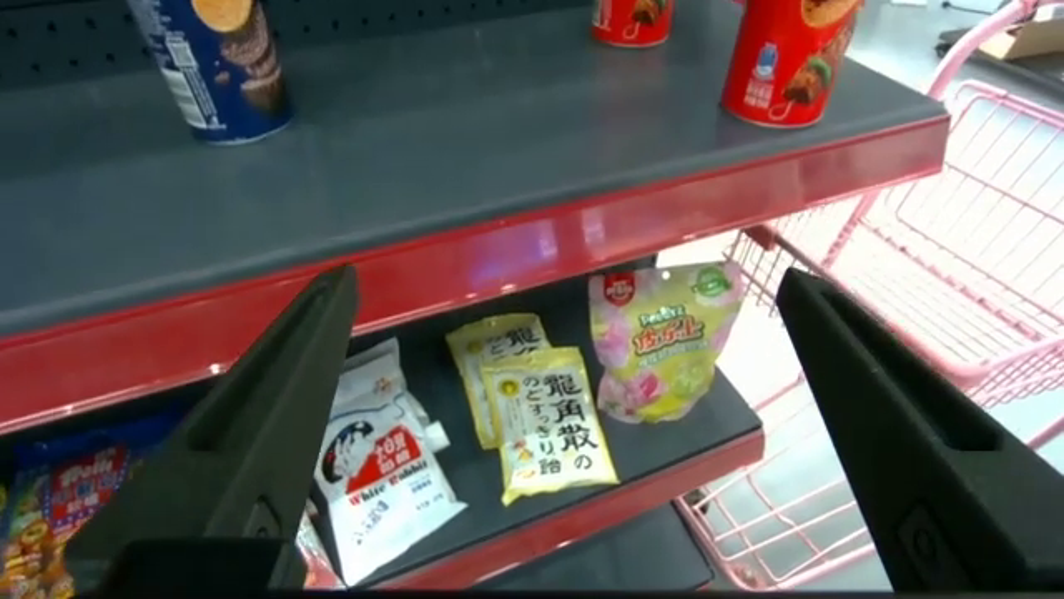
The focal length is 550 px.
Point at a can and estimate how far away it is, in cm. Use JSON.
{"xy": [208, 39], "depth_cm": 30.8}
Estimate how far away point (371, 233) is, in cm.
27.5
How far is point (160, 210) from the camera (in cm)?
29.7
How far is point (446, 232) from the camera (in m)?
0.282
